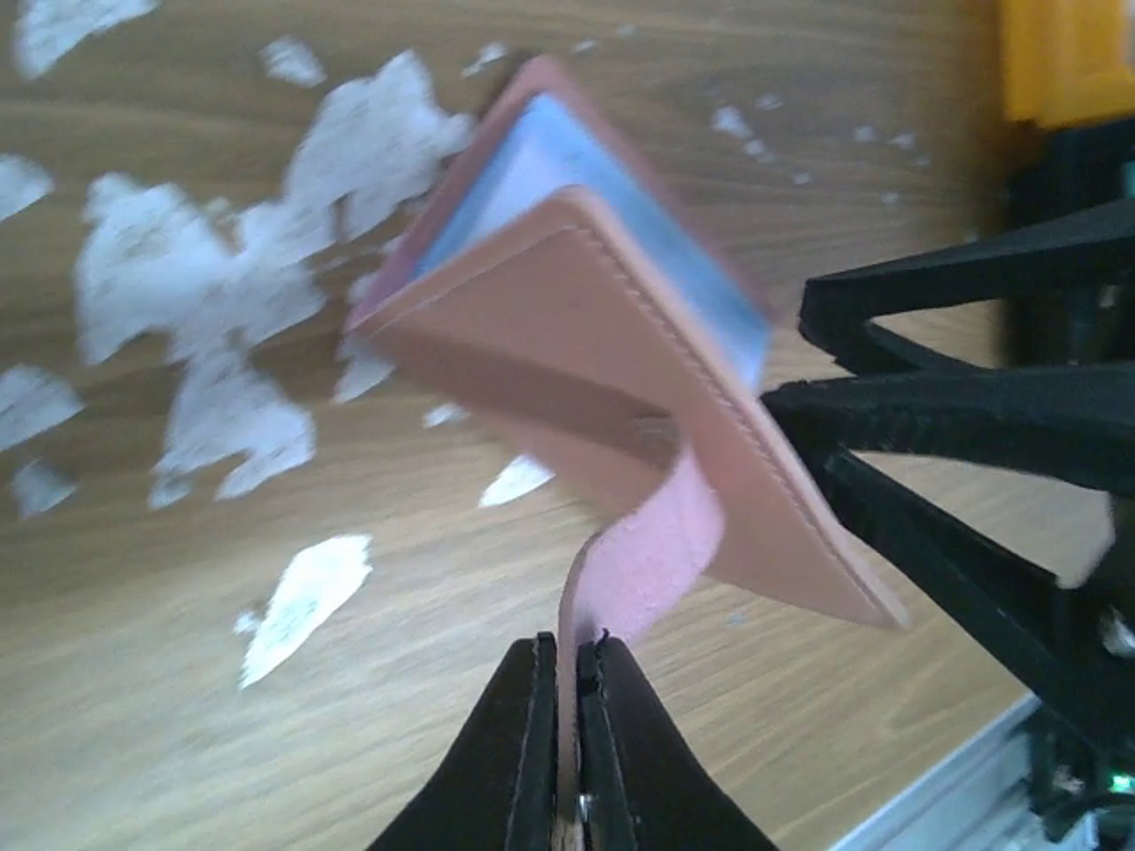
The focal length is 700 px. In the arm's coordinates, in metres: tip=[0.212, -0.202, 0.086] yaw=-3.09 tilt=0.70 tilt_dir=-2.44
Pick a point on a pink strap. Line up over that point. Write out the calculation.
Pink strap: at (648, 541)
Spot straight below the gripper: (382, 572)
Error right in the picture ≈ 0.016 m
Error up in the picture ≈ 0.017 m
Picture right, in the arm's axes = (cos(yaw), sin(yaw)) = (cos(-3.09), sin(-3.09)) = (-0.999, -0.052)
Picture up, in the arm's axes = (-sin(yaw), cos(yaw)) = (0.052, -0.999)
Move = error right × picture right + error up × picture up = 0.016 × (-0.999, -0.052) + 0.017 × (0.052, -0.999) = (-0.015, -0.018) m
New position = tip + move = (0.212, -0.202) + (-0.015, -0.018) = (0.197, -0.220) m
Distance to move = √((-0.015)² + (-0.018)²) = 0.023 m
Lined up to begin with (within 0.02 m)? 0.023 ≥ 0.02, so no
